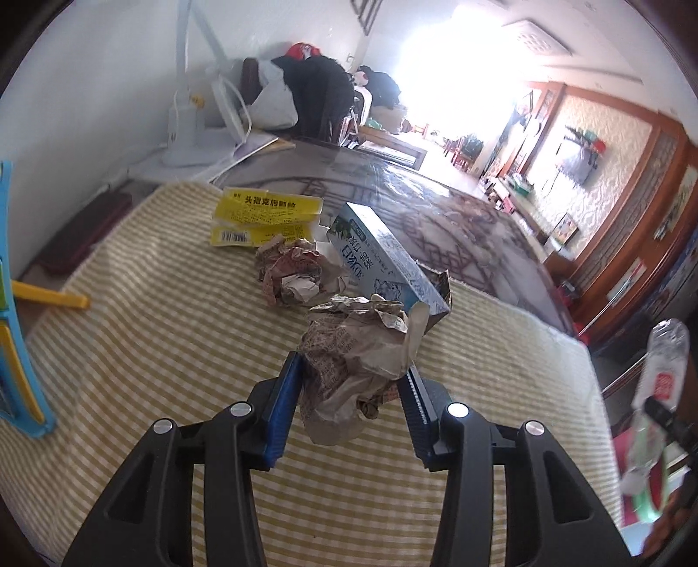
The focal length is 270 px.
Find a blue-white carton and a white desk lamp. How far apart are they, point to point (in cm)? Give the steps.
Blue-white carton: at (384, 261), depth ~ 23.3 cm
White desk lamp: at (188, 130), depth ~ 33.7 cm
Difference across the image ~ 39.9 cm
Depth difference = 33.7 - 23.3 = 10.4 cm
Distance = sqrt(difference across the image**2 + depth difference**2) = sqrt(39.9**2 + 10.4**2) = 41.2 cm
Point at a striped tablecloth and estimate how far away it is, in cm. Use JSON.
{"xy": [174, 349], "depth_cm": 17.1}
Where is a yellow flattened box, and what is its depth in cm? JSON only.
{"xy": [266, 214], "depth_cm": 25.7}
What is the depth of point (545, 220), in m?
2.48
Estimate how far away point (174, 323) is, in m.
0.18
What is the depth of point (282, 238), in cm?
22.9
